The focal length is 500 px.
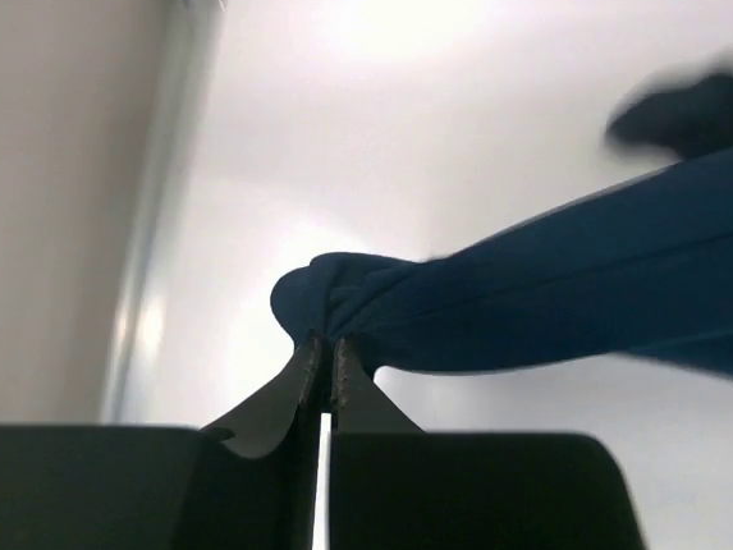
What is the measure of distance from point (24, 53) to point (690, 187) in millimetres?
367

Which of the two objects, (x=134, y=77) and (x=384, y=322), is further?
(x=134, y=77)

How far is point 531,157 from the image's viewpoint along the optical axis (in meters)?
0.366

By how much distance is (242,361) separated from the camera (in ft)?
1.177

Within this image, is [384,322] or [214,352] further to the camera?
[214,352]

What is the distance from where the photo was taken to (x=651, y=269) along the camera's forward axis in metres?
0.174

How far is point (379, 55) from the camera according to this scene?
0.389m

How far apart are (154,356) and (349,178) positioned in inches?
7.73

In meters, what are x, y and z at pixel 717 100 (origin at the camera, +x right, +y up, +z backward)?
(0.223, 0.111, -0.325)

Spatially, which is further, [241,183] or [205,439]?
[241,183]

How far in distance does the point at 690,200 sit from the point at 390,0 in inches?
12.11

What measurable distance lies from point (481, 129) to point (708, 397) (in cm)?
23.5

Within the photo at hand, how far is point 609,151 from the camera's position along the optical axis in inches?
14.23

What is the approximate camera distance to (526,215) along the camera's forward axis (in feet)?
1.179

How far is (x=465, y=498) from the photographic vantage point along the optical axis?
0.103 ft

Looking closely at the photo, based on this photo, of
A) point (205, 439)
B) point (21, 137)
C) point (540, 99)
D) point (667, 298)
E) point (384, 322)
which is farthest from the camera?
point (540, 99)

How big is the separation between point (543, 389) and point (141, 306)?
0.300 metres

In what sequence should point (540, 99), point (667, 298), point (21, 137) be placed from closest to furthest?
point (667, 298) → point (21, 137) → point (540, 99)

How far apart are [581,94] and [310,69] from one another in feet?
0.667

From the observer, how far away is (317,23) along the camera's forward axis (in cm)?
39.7

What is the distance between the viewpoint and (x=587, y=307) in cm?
17.5

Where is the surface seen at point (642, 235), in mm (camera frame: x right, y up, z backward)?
(93, 13, -172)

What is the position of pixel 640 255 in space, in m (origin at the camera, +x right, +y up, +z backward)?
(0.093, 0.007, -0.172)
